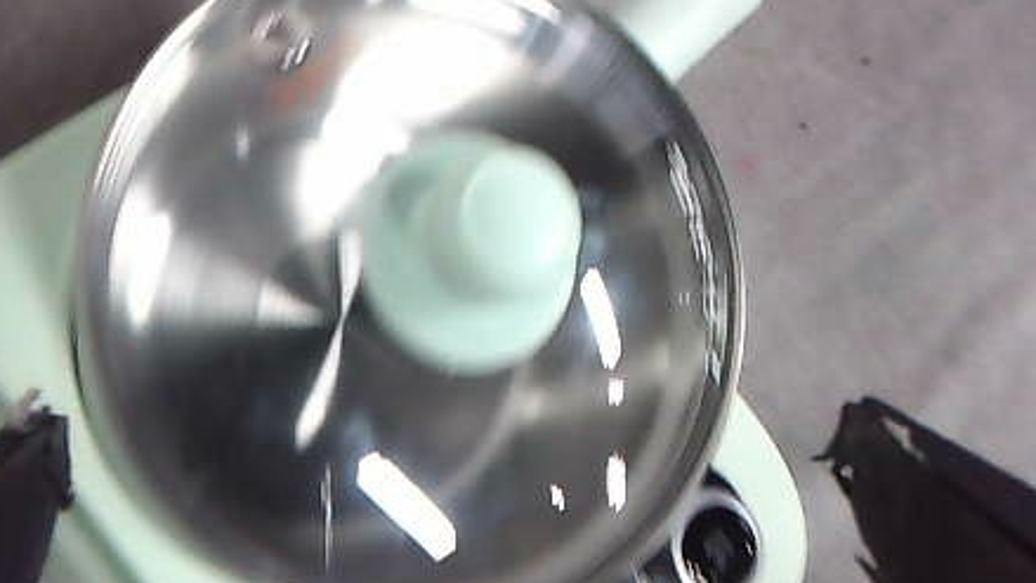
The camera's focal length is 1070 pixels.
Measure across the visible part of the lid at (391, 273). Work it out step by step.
Real size ≈ 15.4 cm
Endpoints: (95, 181), (730, 380)
Size in the image = √((730 - 95)² + (380 - 181)²) = 665 px
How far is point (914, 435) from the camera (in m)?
0.107
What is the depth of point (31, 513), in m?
0.113
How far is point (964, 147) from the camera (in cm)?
50.8
